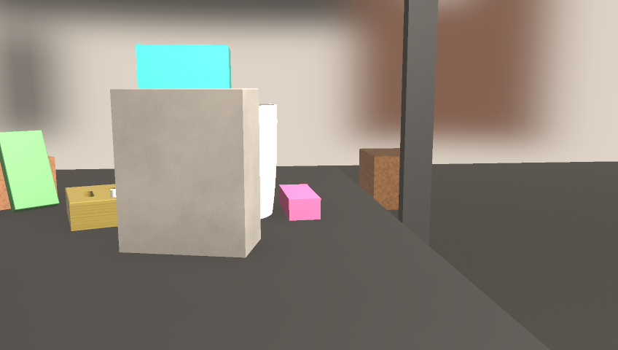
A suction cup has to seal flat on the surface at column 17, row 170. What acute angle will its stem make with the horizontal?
Around 24 degrees

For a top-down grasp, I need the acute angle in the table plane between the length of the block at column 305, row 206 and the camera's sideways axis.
Around 80 degrees

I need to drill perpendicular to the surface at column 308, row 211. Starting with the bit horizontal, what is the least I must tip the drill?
Around 0 degrees

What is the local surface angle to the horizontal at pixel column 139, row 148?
Around 90 degrees

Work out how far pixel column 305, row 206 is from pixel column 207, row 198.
Around 0.135 m

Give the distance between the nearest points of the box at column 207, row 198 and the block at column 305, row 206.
Around 0.067 m

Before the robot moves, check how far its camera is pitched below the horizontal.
Around 9 degrees

